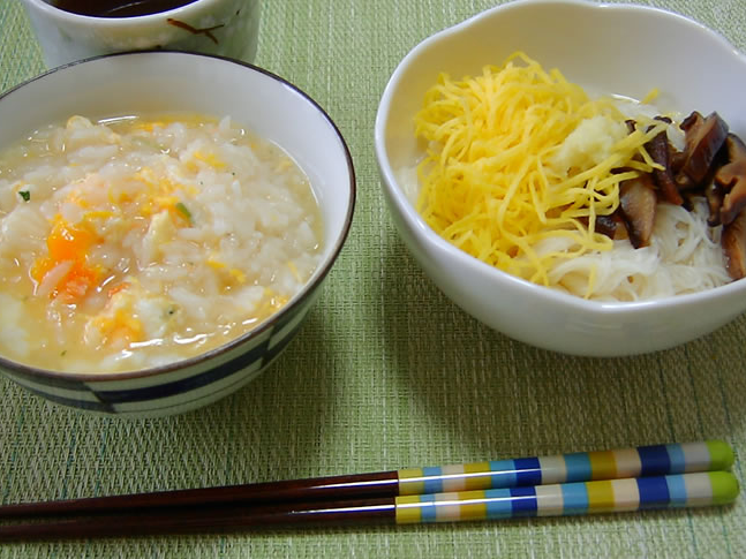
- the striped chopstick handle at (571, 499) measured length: 9.2 cm
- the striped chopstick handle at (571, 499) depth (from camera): 28.6 cm
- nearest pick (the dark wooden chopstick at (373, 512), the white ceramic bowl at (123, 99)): The dark wooden chopstick
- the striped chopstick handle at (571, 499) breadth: 0.8 cm
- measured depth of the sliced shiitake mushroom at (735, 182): 31.3 cm
